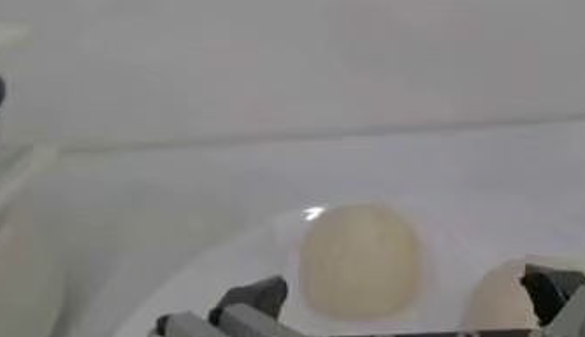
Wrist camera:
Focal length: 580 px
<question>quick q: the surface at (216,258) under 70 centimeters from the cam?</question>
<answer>yes</answer>
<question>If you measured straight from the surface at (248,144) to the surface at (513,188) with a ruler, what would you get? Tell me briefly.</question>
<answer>Approximately 26.6 centimeters.</answer>
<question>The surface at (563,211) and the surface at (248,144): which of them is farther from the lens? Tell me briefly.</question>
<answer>The surface at (248,144), I'd say.</answer>
